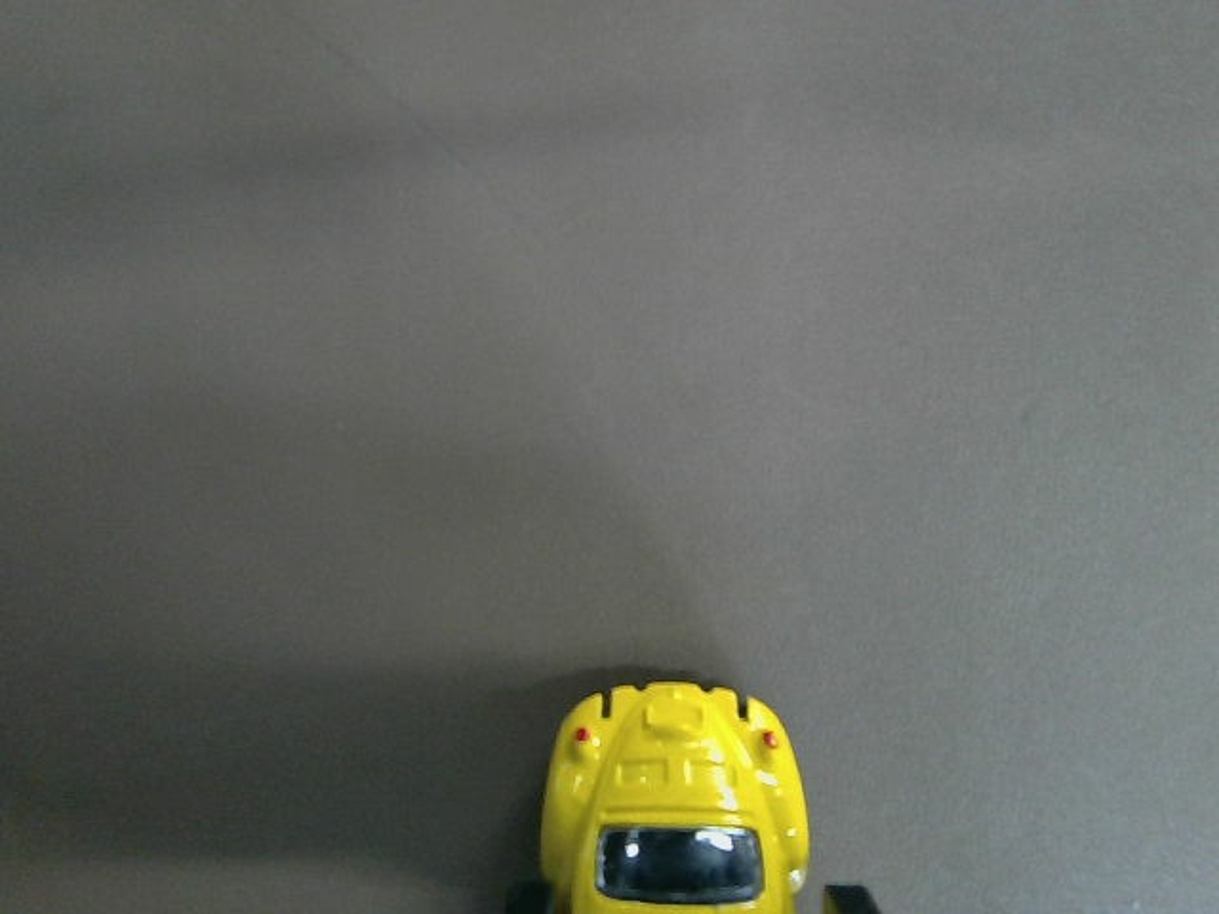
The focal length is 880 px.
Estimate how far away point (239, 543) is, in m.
0.171
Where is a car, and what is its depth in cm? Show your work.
Location: (675, 810)
Edge pixels: (545, 797), (802, 797)
Size in pixels = 802 - 545 = 257 px
Real size ~ 4.2 cm
Depth = focal length * real size / size in pixels = 880 * 4.2 / 257 = 14.4 cm
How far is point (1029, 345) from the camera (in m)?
0.165
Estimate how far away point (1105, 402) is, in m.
0.165
